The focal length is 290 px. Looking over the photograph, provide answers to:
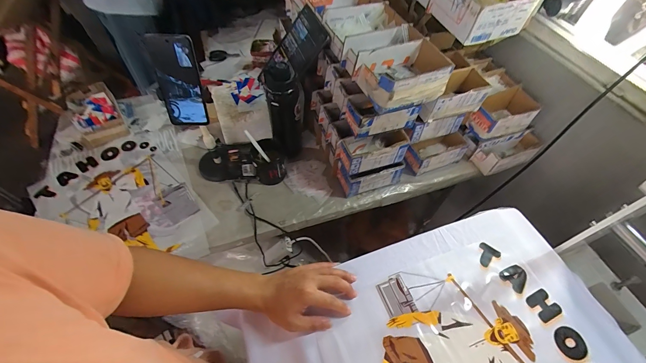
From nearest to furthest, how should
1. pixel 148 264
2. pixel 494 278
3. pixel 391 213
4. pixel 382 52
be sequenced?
pixel 148 264
pixel 494 278
pixel 382 52
pixel 391 213

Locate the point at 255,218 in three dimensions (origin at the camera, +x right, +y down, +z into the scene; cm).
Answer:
(-16.9, 9.3, 72.6)

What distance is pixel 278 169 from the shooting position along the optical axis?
2.534 feet

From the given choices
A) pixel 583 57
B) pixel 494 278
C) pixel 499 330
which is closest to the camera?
pixel 499 330

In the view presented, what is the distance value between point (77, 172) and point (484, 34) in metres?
1.05

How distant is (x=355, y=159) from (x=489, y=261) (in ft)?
1.08

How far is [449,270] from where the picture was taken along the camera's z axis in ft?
1.73

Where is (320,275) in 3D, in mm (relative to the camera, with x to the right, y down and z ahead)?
(-5, 152, 470)

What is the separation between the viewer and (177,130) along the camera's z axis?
0.89 metres

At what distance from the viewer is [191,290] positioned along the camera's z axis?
1.351 feet

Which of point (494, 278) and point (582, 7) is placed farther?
point (582, 7)

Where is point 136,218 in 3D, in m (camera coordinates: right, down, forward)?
(-0.458, 0.090, 0.715)

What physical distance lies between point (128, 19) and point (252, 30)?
525mm

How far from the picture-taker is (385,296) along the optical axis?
19.65 inches

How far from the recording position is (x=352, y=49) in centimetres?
65.0

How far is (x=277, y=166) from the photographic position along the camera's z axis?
767mm

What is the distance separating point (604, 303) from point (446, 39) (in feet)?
2.31

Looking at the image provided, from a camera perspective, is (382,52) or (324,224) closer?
(382,52)

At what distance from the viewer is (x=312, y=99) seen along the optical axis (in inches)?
31.14

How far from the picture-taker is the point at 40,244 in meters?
0.25

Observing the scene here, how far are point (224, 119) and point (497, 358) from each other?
76.6 centimetres

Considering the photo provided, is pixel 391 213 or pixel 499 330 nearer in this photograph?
pixel 499 330

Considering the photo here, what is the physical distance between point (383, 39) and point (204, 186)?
581mm
